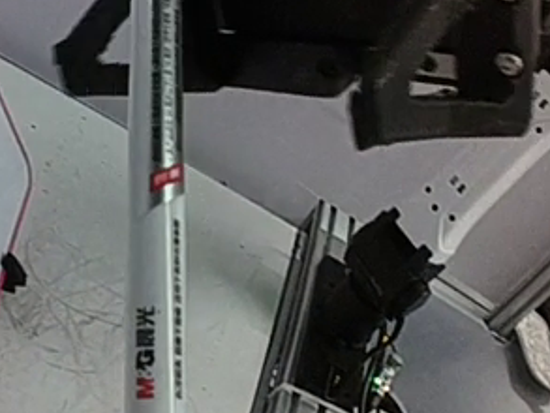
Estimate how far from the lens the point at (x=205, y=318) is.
61.6 cm
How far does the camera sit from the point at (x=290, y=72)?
22.8 cm
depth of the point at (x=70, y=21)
74.7 cm
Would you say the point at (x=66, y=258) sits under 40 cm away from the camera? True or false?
False
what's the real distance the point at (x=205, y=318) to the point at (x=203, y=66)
41.9 cm
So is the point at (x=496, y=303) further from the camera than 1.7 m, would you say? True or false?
False
